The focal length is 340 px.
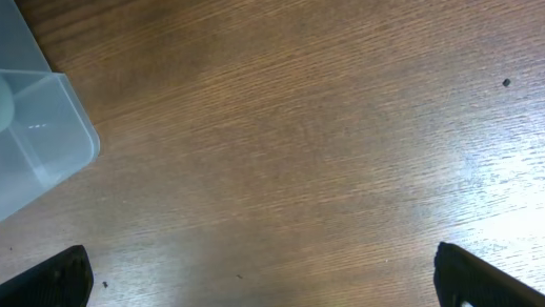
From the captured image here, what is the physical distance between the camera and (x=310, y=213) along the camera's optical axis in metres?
0.266

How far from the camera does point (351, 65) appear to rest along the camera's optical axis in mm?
231

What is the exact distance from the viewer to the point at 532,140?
229 mm

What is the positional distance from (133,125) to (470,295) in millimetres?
247

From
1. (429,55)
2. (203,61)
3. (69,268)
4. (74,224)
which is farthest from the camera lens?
(74,224)

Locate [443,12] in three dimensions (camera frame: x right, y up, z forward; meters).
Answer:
(0.107, 0.089, 0.215)

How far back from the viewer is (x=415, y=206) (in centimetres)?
25.3

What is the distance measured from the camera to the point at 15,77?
26.6cm

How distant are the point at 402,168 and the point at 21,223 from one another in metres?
0.338

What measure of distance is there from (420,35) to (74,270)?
0.225 metres

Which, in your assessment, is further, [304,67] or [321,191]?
[321,191]

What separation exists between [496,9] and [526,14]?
0.057 ft

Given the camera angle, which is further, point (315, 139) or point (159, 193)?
point (159, 193)

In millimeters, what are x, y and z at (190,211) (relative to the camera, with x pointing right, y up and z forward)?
(-67, -48, 280)

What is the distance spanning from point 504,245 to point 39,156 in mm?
373

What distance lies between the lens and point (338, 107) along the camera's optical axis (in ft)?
0.787

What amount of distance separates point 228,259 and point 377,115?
6.51 inches

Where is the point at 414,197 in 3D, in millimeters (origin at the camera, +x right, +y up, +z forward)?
(101, -31, 251)

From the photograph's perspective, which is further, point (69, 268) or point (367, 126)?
point (367, 126)

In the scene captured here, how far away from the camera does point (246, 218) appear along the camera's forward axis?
27.4 centimetres

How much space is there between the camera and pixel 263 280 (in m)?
0.288

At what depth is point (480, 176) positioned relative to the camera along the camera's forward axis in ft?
0.788

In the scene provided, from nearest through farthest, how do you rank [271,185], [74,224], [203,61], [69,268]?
[69,268] → [203,61] → [271,185] → [74,224]
